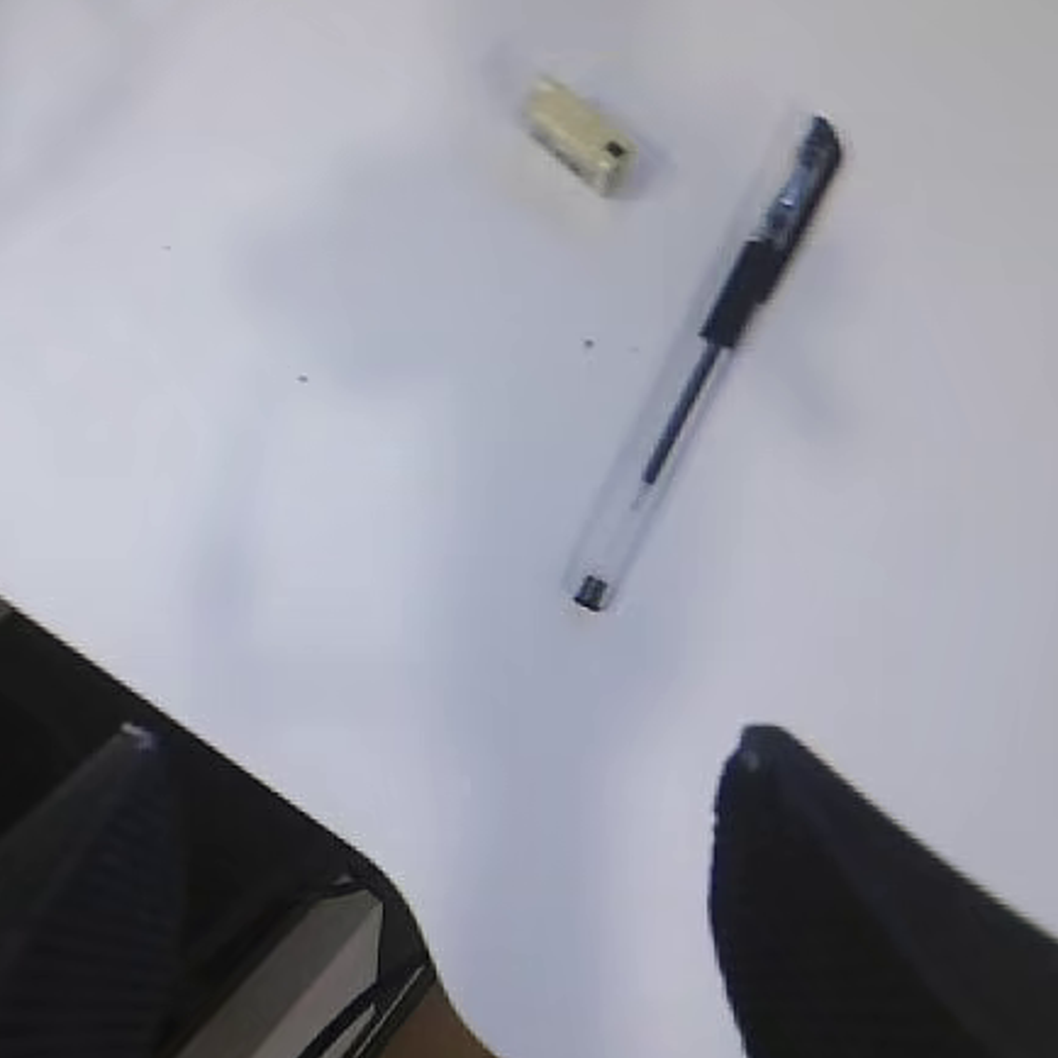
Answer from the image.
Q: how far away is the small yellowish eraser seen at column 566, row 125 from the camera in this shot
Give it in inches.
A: 12.7in
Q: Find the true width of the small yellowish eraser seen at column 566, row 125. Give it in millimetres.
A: 17mm
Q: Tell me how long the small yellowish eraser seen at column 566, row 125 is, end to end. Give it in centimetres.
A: 3.3cm
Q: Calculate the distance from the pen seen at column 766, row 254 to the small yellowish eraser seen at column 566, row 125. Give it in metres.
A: 0.066m
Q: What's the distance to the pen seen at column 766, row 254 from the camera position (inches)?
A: 13.1in
